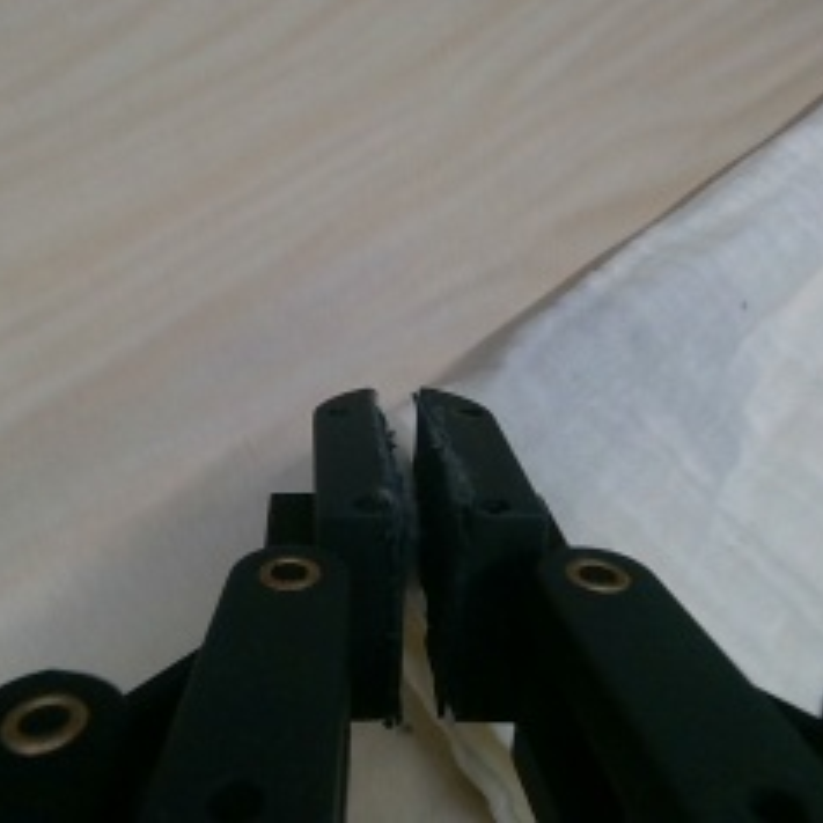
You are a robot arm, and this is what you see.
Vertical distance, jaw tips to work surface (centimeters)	2.5
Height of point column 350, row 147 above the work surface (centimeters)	0.0
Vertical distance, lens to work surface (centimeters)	12.9
